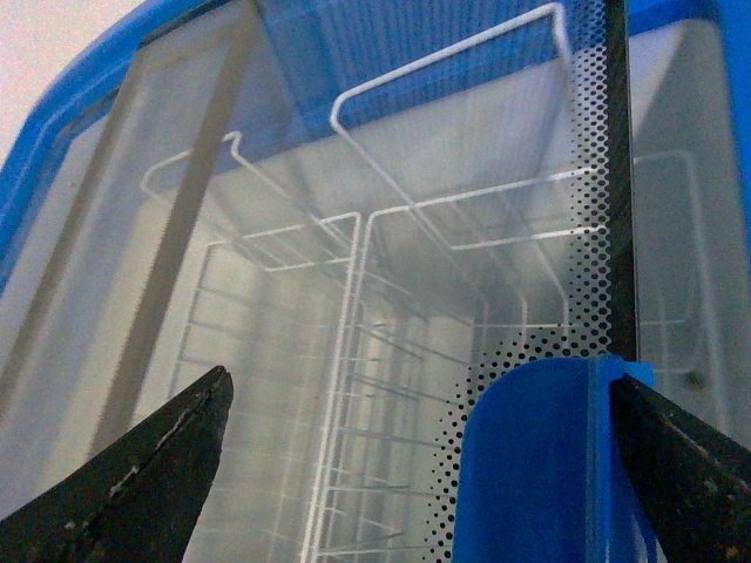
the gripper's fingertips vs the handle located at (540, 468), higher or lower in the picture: Higher.
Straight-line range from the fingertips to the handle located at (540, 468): 3 cm.
